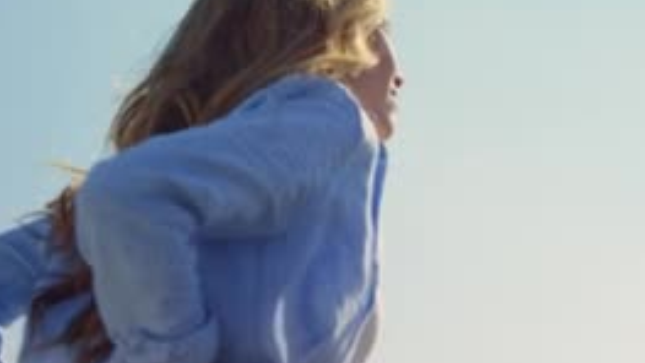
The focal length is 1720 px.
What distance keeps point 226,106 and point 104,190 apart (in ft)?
1.14

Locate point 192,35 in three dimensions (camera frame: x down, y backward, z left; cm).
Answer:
(-21, -250, 19)

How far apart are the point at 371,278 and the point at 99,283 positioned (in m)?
0.36

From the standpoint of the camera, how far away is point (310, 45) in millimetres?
2414

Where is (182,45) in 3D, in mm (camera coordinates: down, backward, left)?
(-196, -2504, 201)

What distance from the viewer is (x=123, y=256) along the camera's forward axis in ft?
6.94

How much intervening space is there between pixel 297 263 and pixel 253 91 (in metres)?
0.29

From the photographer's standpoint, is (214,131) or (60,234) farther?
(60,234)

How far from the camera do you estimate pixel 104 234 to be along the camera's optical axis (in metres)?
2.12

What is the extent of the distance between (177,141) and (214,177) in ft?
0.22

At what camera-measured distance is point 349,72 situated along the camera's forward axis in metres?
2.42

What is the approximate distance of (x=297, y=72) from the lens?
2.33 metres

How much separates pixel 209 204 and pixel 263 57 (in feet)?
1.25

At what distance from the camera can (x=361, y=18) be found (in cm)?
247

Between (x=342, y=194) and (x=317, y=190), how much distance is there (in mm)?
56

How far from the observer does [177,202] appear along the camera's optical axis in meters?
2.11

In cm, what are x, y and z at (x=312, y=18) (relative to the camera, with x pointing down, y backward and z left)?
(-23, -244, 1)

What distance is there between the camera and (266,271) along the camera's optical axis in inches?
87.7

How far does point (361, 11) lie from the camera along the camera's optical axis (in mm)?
2468
